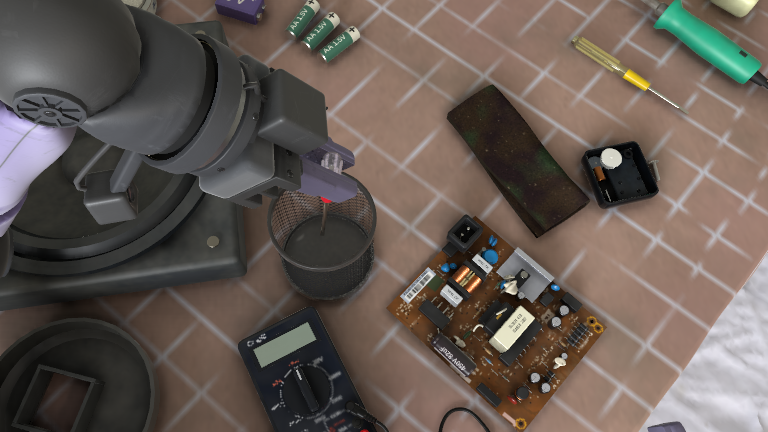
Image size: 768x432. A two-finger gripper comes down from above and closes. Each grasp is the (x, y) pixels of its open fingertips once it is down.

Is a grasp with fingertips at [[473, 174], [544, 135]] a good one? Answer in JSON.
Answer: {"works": true}

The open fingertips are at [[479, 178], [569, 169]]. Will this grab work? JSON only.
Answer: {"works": true}

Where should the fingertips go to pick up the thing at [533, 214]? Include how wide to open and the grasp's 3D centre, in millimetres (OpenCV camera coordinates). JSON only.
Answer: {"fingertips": [[478, 179], [547, 139]], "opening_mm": 83, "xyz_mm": [125, -54, 590]}

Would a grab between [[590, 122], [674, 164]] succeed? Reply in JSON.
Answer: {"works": false, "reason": "slips"}

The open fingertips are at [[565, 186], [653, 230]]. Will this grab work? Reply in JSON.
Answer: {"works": false, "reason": "slips"}

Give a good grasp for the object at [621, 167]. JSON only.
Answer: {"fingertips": [[578, 149], [656, 204]]}

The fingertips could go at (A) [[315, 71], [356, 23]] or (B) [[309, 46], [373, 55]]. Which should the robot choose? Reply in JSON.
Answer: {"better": "A", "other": "slips"}

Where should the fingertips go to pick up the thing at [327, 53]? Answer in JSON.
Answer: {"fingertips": [[314, 67], [362, 29]]}

